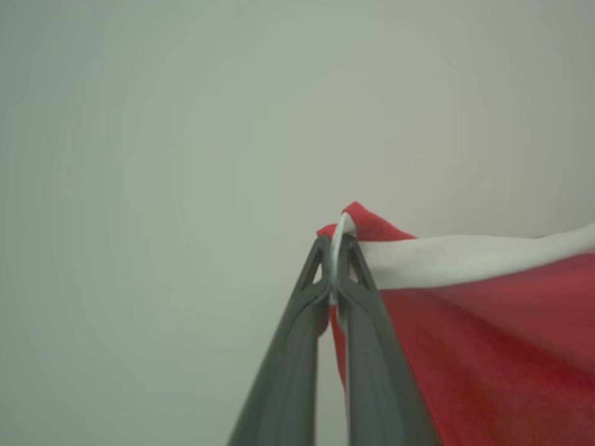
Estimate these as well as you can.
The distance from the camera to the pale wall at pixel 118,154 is 36.2 centimeters.
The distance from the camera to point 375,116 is 36.6 centimeters.
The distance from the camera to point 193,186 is 36.6 centimeters.
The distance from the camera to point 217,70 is 36.3 centimeters.
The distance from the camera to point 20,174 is 35.3 centimeters.
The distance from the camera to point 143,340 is 36.3 centimeters.
